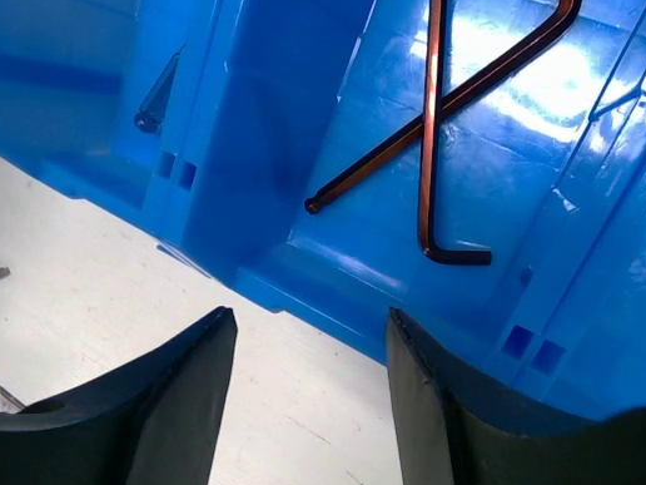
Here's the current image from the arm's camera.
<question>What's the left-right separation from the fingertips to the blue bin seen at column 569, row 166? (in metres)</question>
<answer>0.124 m right</answer>
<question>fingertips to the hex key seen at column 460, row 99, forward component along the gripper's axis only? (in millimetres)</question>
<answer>138 mm</answer>
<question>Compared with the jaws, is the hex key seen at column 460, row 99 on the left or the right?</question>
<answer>Right</answer>
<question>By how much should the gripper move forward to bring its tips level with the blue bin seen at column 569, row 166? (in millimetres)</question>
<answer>110 mm</answer>
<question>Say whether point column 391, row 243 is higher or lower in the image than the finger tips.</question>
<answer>Higher</answer>
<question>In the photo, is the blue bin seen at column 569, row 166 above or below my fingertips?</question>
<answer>Above</answer>
